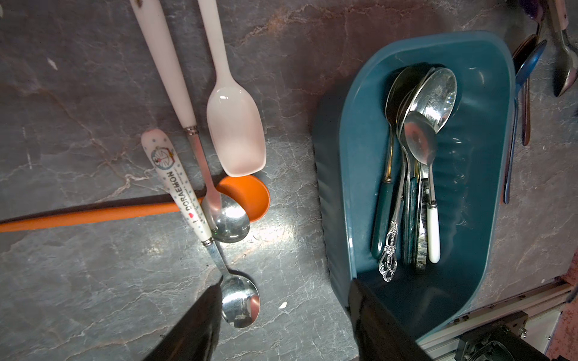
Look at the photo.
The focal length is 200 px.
1. If the image is covered over from the bottom upward, is the pink spoon located at (x=234, y=131) hidden before the Doraemon-handled spoon located at (x=181, y=187)?
no
2. Which way should the gripper drift, left or right, to bump into the Doraemon-handled spoon located at (x=181, y=187)?
left
3. If the gripper closed right now aiming at the white-handled metal spoon located at (x=200, y=157), on which side of the gripper, from the camera's view, would the white-handled metal spoon located at (x=200, y=157) be left behind, right or left?
left
